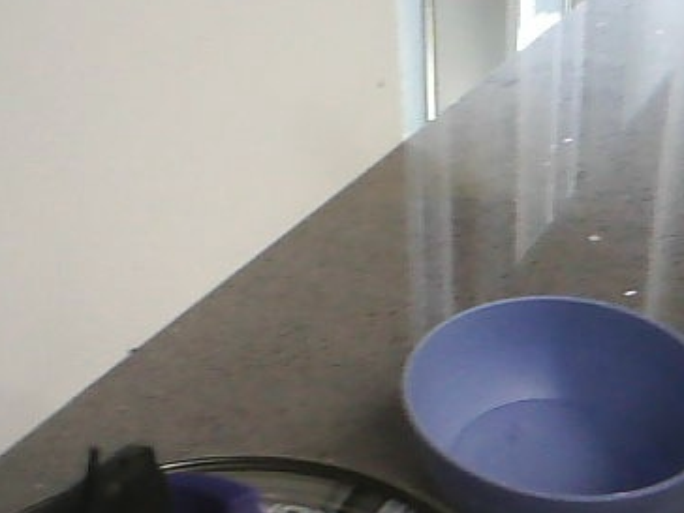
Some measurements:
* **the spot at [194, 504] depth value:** 7.9 inches
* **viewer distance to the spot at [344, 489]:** 10.9 inches
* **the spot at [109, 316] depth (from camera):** 21.2 inches
